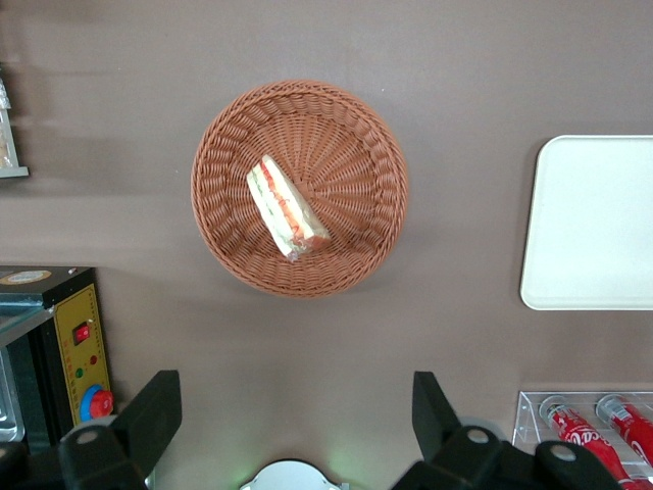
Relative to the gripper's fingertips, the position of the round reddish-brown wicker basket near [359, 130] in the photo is higher.
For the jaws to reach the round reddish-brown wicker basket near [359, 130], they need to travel 5.6 cm to the right, 15.1 cm up and 40.4 cm forward.
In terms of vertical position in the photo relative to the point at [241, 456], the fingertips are further up.
